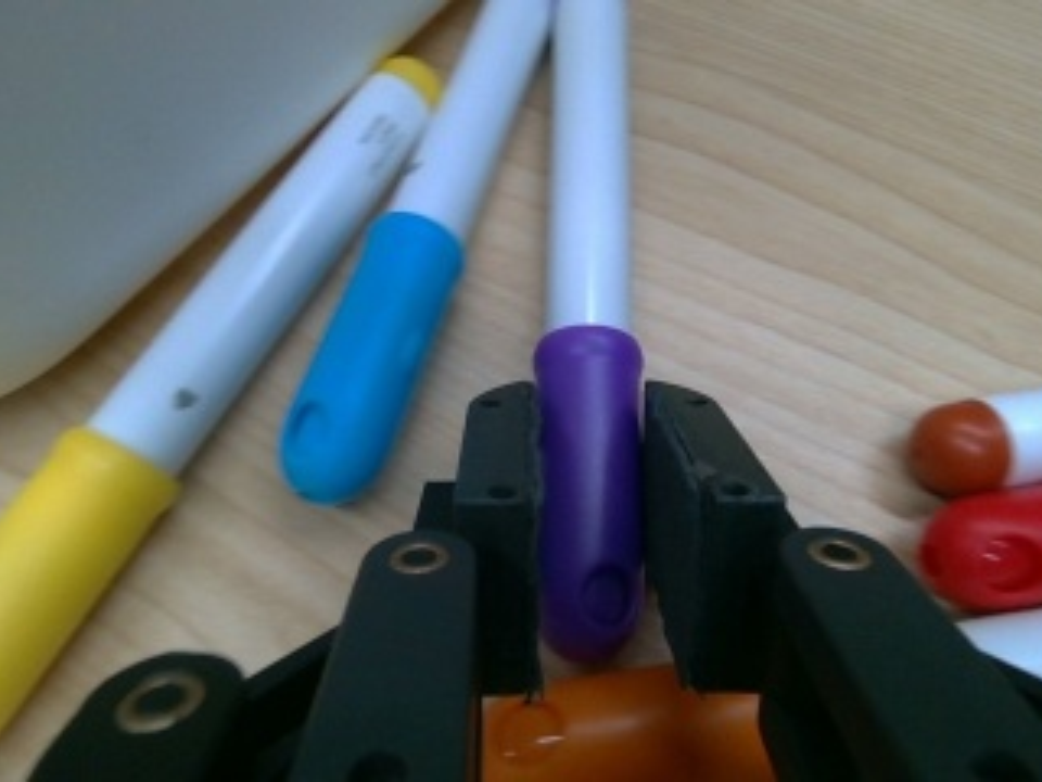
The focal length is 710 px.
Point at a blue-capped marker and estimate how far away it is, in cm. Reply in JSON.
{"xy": [346, 415], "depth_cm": 9.9}
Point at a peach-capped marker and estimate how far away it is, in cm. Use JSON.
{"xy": [1017, 438], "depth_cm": 10.4}
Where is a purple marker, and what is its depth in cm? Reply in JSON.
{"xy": [584, 350], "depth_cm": 9.2}
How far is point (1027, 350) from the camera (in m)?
0.129
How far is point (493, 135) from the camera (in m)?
0.132
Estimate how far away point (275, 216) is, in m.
0.117
